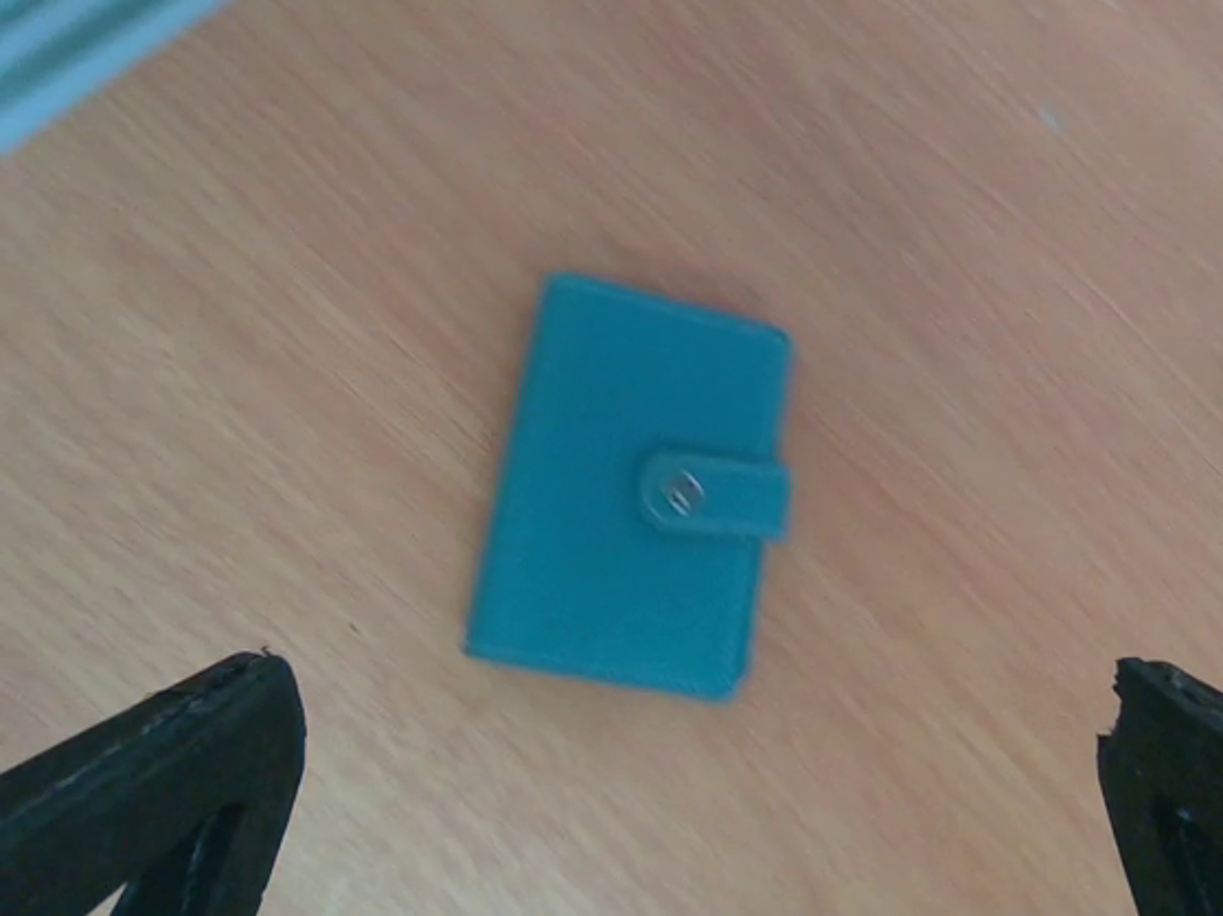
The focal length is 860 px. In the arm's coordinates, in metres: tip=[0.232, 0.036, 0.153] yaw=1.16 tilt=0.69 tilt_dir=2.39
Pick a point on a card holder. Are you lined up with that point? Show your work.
Card holder: pixel (632, 489)
Spot straight below the gripper: (566, 628)
Gap right in the picture ≈ 0.015 m
Gap up in the picture ≈ 0.036 m
Picture right, in the arm's axes = (cos(yaw), sin(yaw)) = (cos(1.16), sin(1.16)) = (0.399, 0.917)
Picture up, in the arm's axes = (-sin(yaw), cos(yaw)) = (-0.917, 0.399)
Move = gap right × picture right + gap up × picture up = 0.015 × (0.399, 0.917) + 0.036 × (-0.917, 0.399) = (-0.027, 0.028) m
Target = tip + move = (0.232, 0.036) + (-0.027, 0.028) = (0.205, 0.064) m
Distance to move = √((-0.027)² + 0.028²) = 0.039 m
Lined up (within 0.02 m)? 0.039 ≥ 0.02, so no
